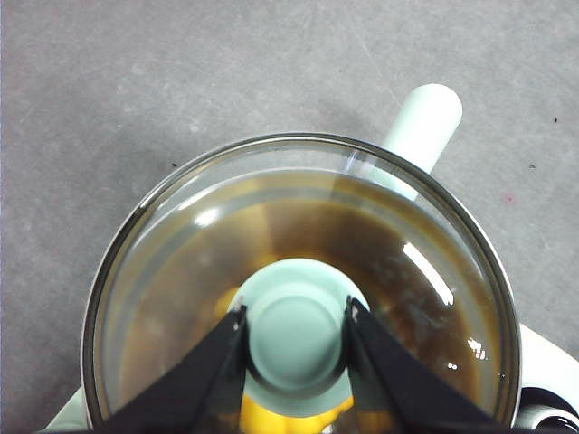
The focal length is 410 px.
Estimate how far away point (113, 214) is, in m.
0.329
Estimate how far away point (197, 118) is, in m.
0.359
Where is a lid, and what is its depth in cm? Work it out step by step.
Location: (314, 199)
Opposite edges: (95, 283), (507, 283)
Span in the image = 507 − 95 = 412 px
Real span ≈ 15.8 cm
Distance = focal length × real span / span in the image = 410 × 15.8 / 412 = 15.7 cm
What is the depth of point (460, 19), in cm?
39.1
